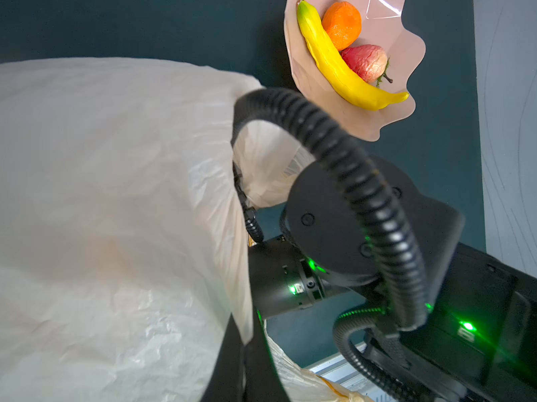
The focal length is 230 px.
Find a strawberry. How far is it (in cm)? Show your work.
Position in the image: (364, 62)
Endpoints: (351, 69), (388, 62)
Size in pixels = √((388 - 351)² + (69 - 62)²) = 38 px
Real size ≈ 5.3 cm
Distance from the camera = focal length · real size / size in pixels = 230 · 5.3 / 38 = 32.1 cm
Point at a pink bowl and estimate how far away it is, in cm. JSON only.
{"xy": [359, 121], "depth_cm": 32.7}
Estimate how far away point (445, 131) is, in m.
0.465
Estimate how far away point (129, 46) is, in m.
0.262
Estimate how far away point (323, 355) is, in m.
0.371
